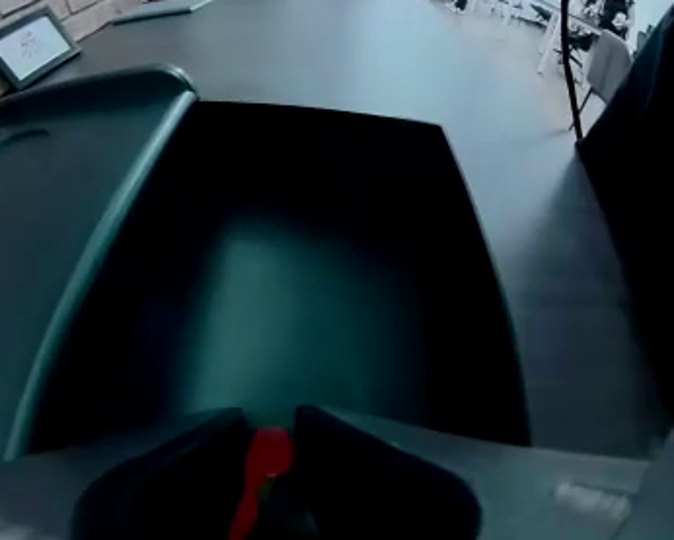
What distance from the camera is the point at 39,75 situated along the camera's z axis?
0.829 feet

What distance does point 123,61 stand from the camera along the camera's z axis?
0.284m

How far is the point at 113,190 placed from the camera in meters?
0.078

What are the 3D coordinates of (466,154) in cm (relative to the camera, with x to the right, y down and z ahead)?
(10.7, -9.0, 22.8)

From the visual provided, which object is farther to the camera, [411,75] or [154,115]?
[411,75]

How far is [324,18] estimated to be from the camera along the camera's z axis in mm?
406

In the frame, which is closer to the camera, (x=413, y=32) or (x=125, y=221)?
(x=125, y=221)

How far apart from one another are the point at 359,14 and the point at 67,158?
57.6 cm

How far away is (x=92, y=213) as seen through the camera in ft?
0.235

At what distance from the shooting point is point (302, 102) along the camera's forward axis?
243 mm

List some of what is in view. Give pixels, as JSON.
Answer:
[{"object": "red utility knife", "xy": [258, 461]}]

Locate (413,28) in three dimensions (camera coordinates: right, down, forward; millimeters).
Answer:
(152, -402, 419)

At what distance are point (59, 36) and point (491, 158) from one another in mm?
657

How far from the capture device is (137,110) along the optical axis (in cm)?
10.0

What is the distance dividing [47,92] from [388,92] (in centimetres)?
28.3

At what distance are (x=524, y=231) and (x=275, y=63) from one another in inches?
11.84

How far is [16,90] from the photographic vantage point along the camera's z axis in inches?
8.95

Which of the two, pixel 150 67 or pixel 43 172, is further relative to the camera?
pixel 150 67
